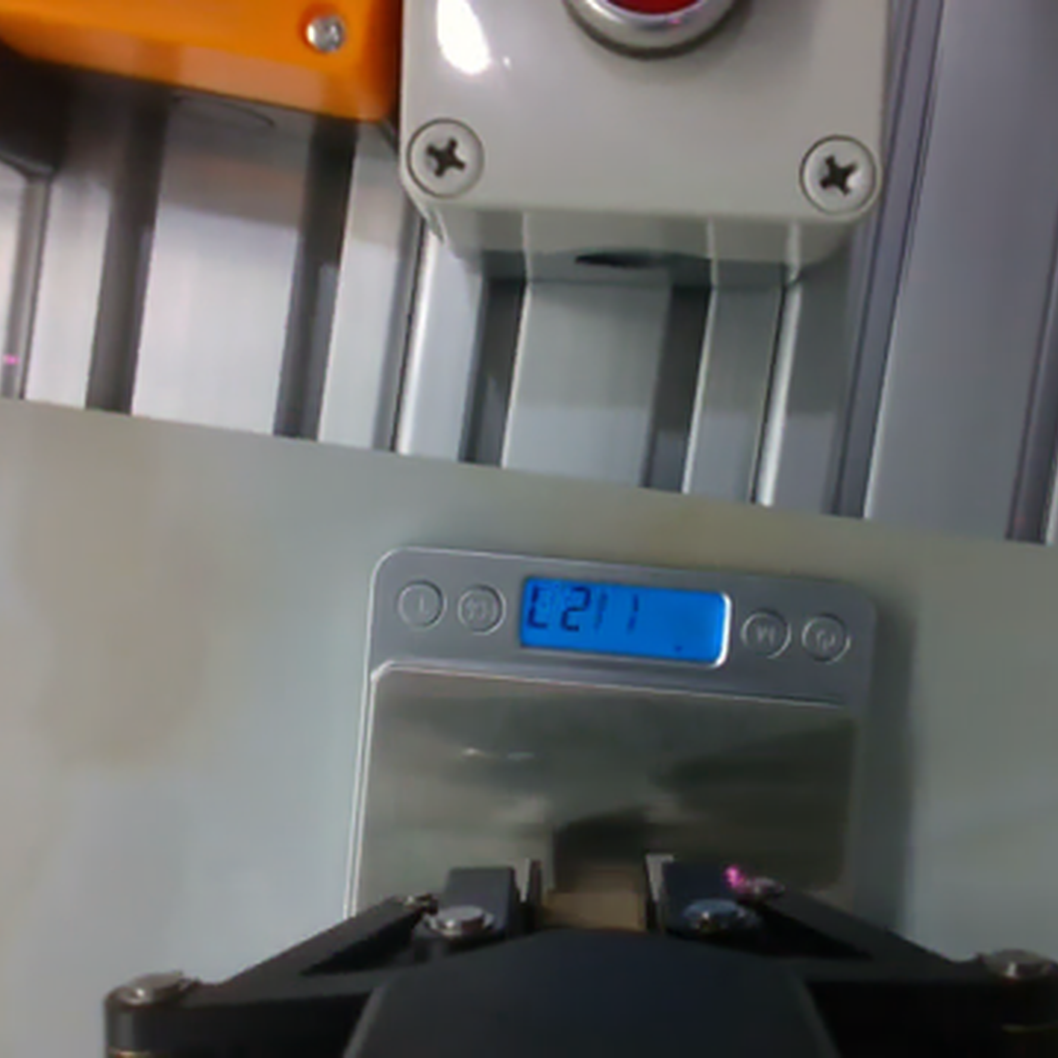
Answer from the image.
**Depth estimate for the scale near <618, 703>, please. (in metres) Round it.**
Around 0.27 m

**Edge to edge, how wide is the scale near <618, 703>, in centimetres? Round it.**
Around 6 cm

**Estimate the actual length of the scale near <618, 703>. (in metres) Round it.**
Around 0.10 m

